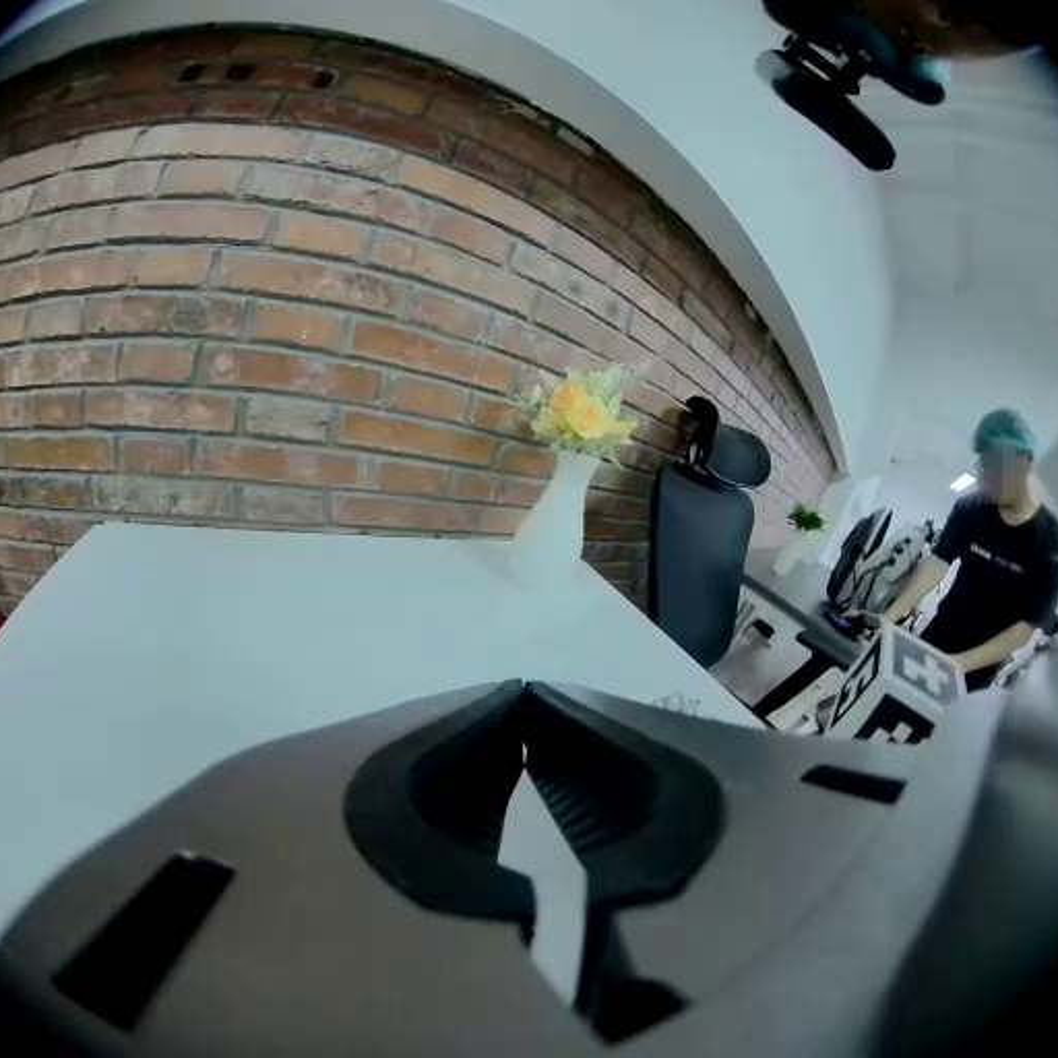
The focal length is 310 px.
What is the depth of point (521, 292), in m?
0.39
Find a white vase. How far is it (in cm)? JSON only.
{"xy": [546, 546], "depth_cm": 42.5}
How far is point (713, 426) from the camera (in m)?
0.51
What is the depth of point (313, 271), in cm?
26.7
